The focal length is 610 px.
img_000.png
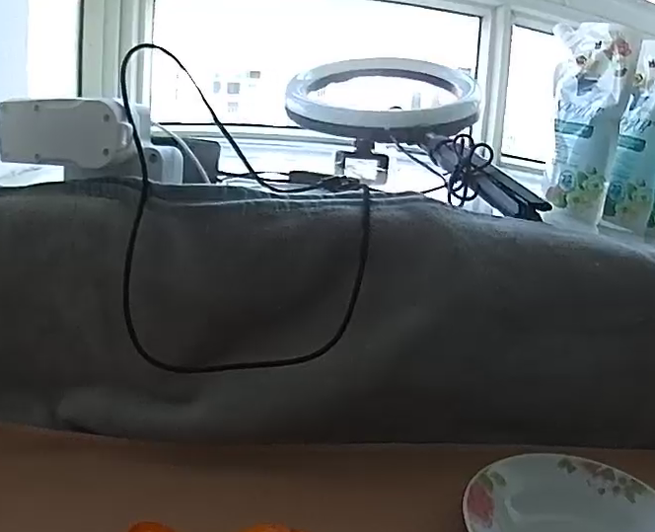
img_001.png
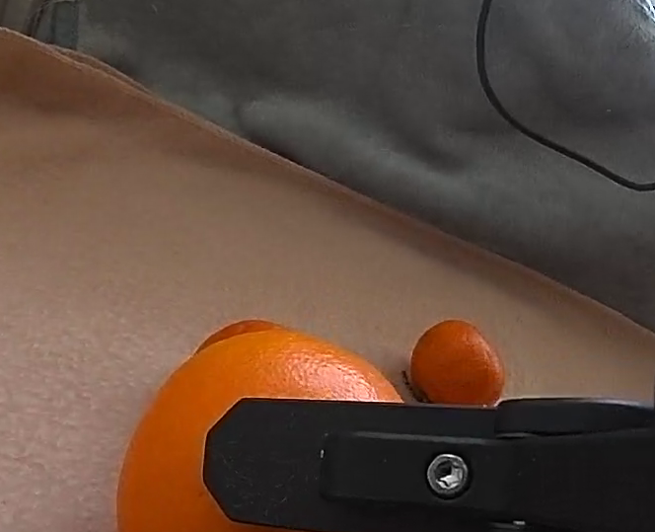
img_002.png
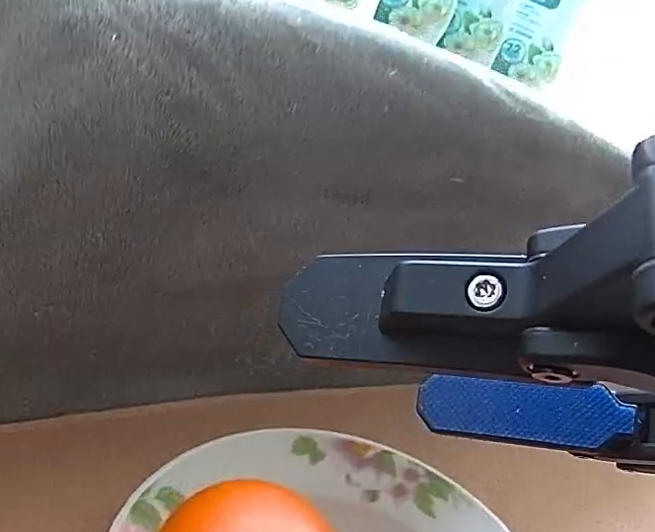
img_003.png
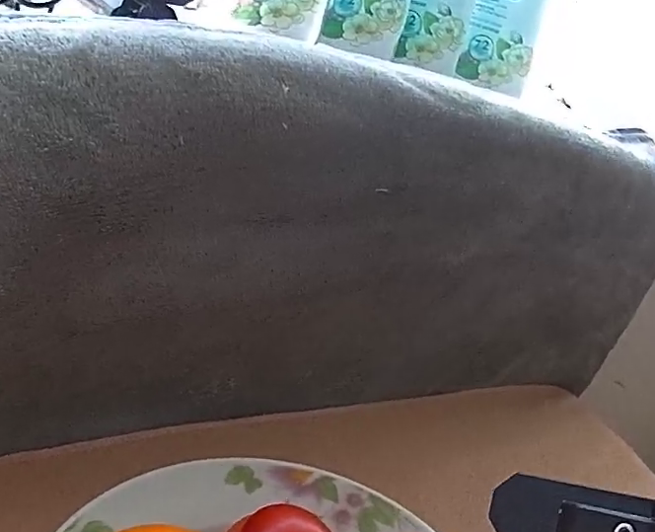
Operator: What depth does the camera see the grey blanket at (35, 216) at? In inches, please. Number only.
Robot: 7.0
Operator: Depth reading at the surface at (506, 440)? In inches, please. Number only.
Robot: 13.6
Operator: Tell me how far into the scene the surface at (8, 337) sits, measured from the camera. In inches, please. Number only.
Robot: 7.5
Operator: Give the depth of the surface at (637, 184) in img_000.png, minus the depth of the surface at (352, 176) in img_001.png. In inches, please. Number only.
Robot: 11.7
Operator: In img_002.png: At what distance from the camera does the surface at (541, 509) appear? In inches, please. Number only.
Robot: 11.8
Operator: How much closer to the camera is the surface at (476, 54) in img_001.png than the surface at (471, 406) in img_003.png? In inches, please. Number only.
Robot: 4.3
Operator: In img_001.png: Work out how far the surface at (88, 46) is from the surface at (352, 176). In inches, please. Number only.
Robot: 5.7
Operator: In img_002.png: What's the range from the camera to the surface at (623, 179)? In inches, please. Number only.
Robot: 13.1
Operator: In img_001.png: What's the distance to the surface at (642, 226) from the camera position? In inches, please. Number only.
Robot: 12.7
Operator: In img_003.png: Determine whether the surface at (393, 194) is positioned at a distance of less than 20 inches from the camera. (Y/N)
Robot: Y
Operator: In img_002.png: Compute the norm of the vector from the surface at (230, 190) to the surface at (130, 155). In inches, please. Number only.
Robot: 1.6
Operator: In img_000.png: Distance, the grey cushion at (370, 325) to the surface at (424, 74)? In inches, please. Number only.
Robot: 20.1
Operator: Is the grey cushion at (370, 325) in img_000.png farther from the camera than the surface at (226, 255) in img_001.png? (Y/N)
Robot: Y
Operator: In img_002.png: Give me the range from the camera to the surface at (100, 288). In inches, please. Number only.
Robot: 7.6
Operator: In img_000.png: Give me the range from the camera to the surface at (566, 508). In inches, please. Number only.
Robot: 15.6
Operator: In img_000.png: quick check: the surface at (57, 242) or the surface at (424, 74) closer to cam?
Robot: surface at (57, 242)
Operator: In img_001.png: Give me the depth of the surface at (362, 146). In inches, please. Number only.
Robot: 12.2
